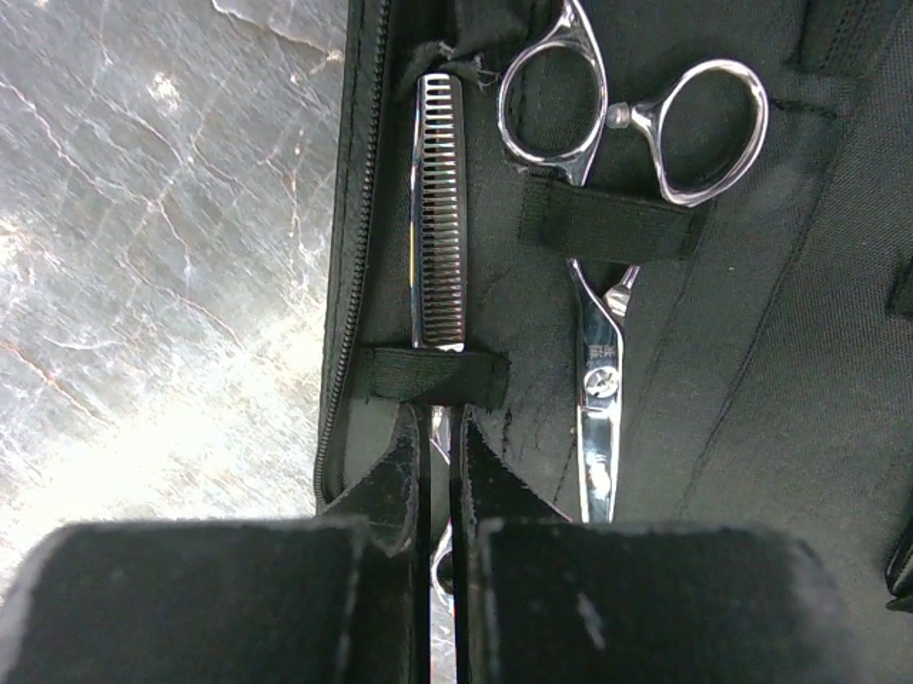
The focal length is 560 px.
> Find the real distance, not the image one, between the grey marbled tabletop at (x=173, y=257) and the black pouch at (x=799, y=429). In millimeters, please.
177 millimeters.
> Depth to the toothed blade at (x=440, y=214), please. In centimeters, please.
12.8 centimeters.
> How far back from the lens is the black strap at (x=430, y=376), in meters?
0.144 meters.
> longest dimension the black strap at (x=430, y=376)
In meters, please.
0.041 meters.
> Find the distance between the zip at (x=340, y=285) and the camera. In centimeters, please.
14.0 centimeters.
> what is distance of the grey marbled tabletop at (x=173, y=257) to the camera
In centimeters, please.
13.8 centimeters.
